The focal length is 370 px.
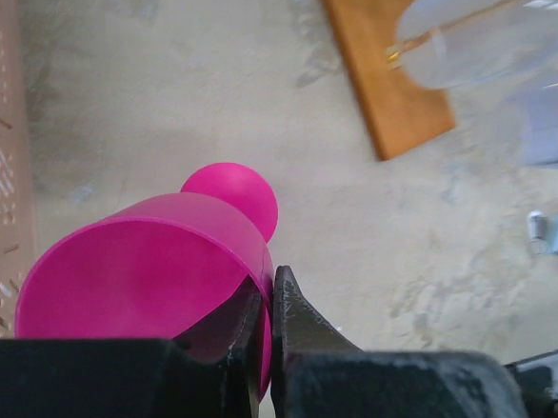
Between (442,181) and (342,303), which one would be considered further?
(442,181)

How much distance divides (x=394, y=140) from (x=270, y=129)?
146 mm

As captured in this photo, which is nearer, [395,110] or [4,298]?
[4,298]

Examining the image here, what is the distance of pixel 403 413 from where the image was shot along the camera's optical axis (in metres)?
0.029

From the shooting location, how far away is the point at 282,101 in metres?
0.390

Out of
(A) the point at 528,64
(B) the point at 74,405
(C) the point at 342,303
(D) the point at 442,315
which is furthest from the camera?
(D) the point at 442,315

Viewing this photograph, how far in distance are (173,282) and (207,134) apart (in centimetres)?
21.8

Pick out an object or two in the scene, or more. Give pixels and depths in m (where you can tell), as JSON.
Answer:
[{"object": "hanging clear glass", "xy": [497, 28]}, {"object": "bowl", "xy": [145, 275], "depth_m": 0.164}]

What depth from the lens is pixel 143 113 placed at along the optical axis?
33.6 centimetres

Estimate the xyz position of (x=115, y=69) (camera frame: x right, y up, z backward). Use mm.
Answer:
(-143, 122, -328)

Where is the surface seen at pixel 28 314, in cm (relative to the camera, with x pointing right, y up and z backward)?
(-8.1, -3.4, -12.1)

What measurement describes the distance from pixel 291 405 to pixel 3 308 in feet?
0.786

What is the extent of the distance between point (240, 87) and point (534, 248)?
0.492 m

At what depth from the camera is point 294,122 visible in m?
0.395

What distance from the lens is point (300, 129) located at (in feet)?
1.305

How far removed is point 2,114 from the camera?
0.240 metres

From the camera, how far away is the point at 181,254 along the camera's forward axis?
0.169 metres

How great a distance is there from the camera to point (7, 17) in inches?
10.62
